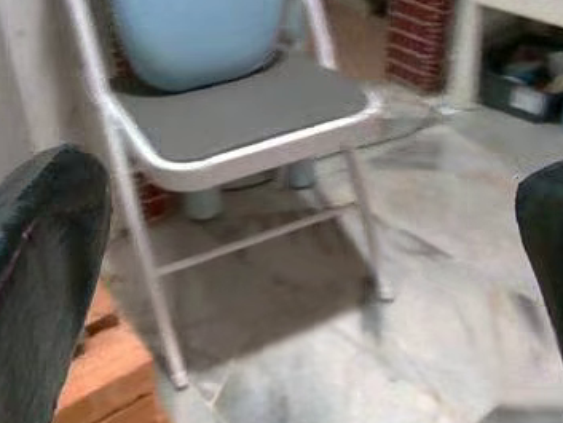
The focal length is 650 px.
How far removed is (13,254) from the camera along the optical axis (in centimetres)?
6.9

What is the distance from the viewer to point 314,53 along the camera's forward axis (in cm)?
116.0

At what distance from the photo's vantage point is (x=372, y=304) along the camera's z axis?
1211 millimetres

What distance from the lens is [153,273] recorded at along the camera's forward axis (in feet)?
3.390

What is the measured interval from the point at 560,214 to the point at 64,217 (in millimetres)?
67

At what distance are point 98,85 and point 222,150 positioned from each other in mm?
252

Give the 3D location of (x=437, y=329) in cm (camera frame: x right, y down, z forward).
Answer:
(27.2, 20.2, 116.2)

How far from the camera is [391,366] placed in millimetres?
1103

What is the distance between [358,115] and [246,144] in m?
0.180

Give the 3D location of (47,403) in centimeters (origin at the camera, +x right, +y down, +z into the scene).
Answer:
(-3.0, 2.4, 8.4)

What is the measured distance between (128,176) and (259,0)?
0.353 m

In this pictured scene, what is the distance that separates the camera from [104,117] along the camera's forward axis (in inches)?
38.77

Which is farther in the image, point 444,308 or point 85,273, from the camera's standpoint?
point 444,308

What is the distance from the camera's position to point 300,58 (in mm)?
1121

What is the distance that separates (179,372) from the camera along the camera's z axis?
1061mm

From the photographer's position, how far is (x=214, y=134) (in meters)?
0.919

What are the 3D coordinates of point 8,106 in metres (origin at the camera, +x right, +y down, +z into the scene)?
(-0.282, -0.109, 0.652)

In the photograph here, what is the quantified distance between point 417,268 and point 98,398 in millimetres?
667

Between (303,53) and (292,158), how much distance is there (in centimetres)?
33.4

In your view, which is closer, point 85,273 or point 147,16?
point 85,273
